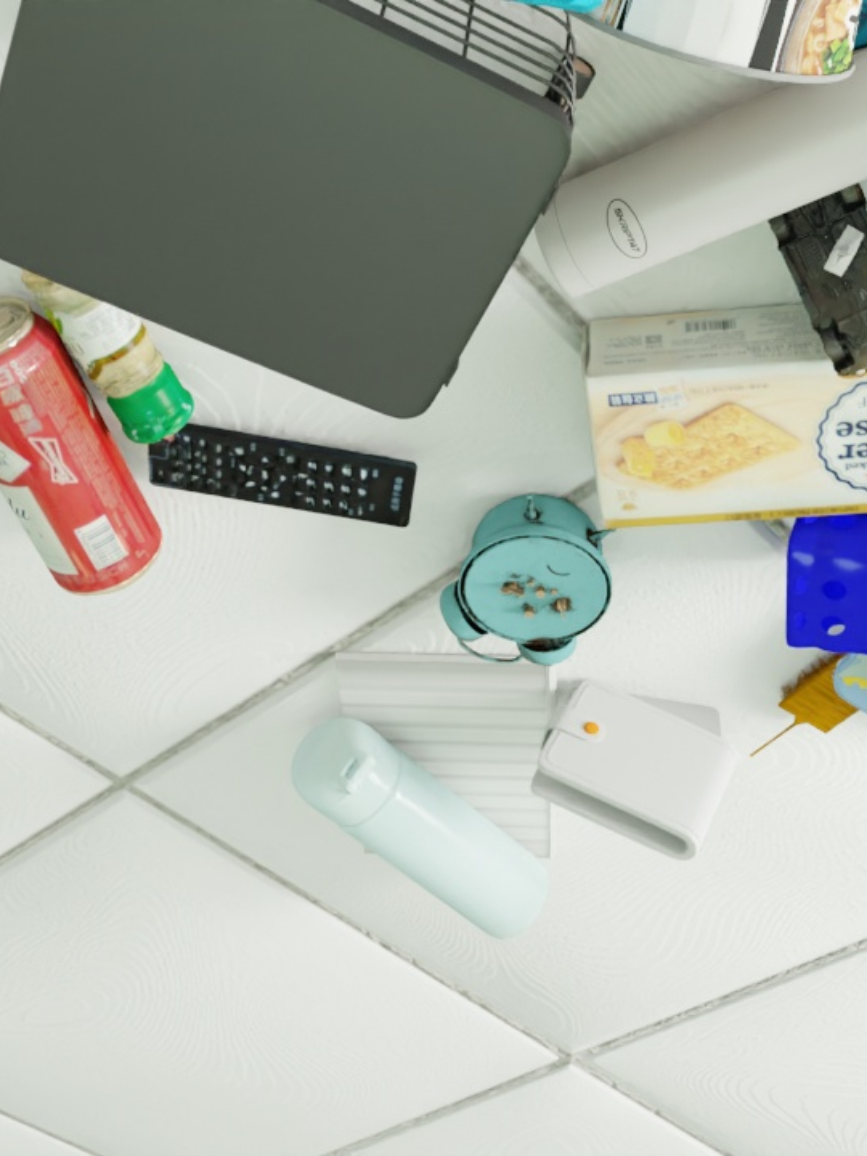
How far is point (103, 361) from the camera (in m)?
0.743
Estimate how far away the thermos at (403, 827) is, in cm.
101.0
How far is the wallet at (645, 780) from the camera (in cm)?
94.3
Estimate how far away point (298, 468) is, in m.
0.823
